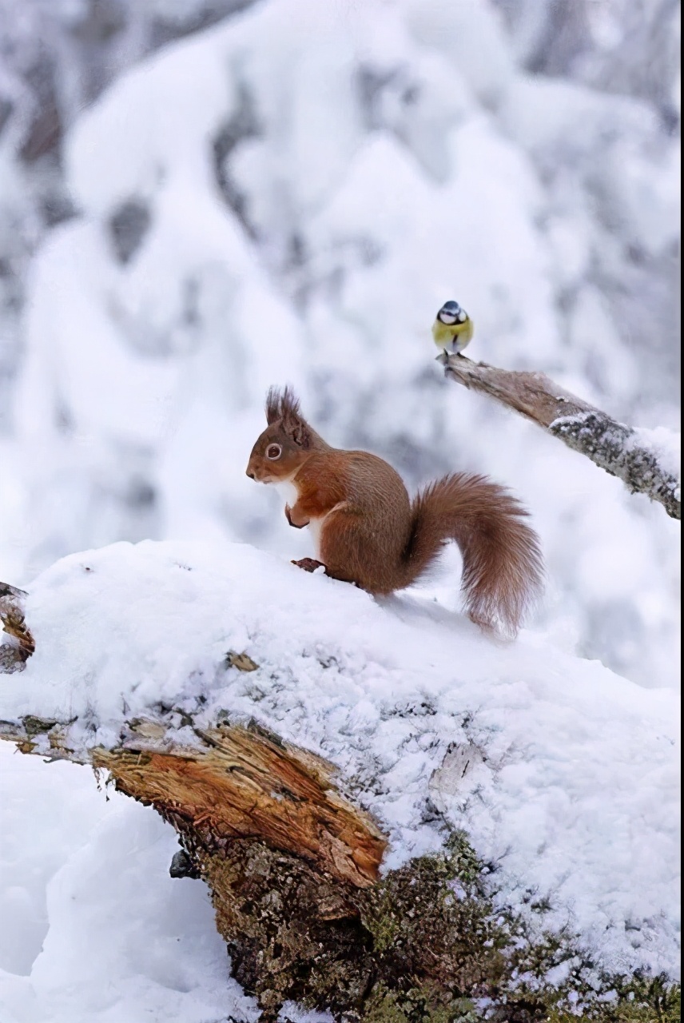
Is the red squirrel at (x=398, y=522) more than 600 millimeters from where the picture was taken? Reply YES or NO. YES
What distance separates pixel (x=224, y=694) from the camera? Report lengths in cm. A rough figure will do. ~84 centimeters
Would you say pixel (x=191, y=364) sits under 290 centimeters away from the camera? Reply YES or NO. YES
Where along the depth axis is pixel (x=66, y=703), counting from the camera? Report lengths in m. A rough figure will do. ~0.84 meters
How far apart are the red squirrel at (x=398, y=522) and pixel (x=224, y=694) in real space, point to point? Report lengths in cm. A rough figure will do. ~21 centimeters
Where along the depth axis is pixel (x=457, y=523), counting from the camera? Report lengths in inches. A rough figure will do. ~38 inches
